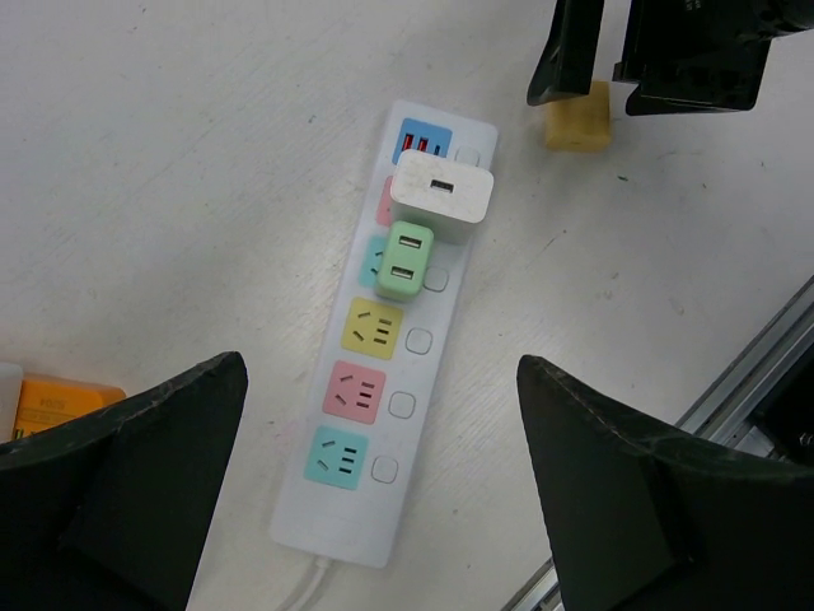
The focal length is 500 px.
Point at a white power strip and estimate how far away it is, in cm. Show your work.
Pixel: (349, 470)
Opposite edges: (330, 319), (441, 350)
Size in pixels = √((441 - 330)² + (350 - 319)²) = 115 px
Physical size ≈ 7.4 cm
Depth = focal length · physical size / size in pixels = 500 · 7.4 / 115 = 32.2 cm
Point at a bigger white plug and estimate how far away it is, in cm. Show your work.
Pixel: (439, 194)
Opposite edges: (392, 185), (486, 211)
Size in pixels = √((486 - 392)² + (211 - 185)²) = 98 px
Physical size ≈ 5.4 cm
Depth = focal length · physical size / size in pixels = 500 · 5.4 / 98 = 27.6 cm
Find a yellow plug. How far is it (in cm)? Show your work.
Pixel: (578, 121)
Opposite edges: (546, 117), (609, 117)
Size in pixels = 609 - 546 = 63 px
Physical size ≈ 4.3 cm
Depth = focal length · physical size / size in pixels = 500 · 4.3 / 63 = 34.1 cm
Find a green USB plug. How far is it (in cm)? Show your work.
Pixel: (400, 279)
Opposite edges: (383, 256), (426, 268)
Size in pixels = √((426 - 383)² + (268 - 256)²) = 45 px
Physical size ≈ 2.5 cm
Depth = focal length · physical size / size in pixels = 500 · 2.5 / 45 = 27.8 cm
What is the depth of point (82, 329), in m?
0.34
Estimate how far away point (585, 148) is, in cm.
36.1
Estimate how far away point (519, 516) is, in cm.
34.4
